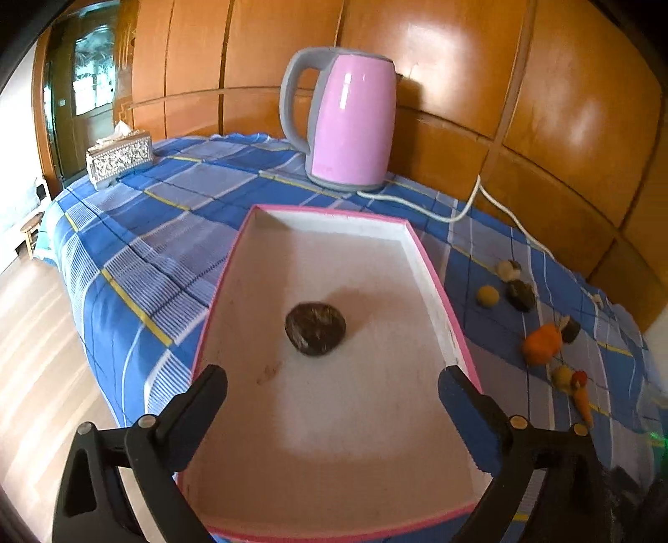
I want the one farther from the camera, the dark round fruit located at <316, 329> or the pink kettle located at <349, 125>. Answer in JSON.
Answer: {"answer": "pink kettle"}
What's the distance between the pink-rimmed white tray located at <431, 277> and the pink kettle located at <349, 125>, in meters? Answer in JSON.
Answer: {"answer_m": 0.262}
Could you estimate how far the pink-rimmed white tray located at <431, 277> is from the camera, in meters? Answer in JSON.
Answer: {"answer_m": 0.232}
Which is the far one, the surface at <301, 477> or the surface at <495, 268>? Answer in JSON.
Answer: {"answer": "surface at <495, 268>"}
The surface at <406, 444> is how far from the camera, in meters? Answer in JSON.
Answer: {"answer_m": 0.146}
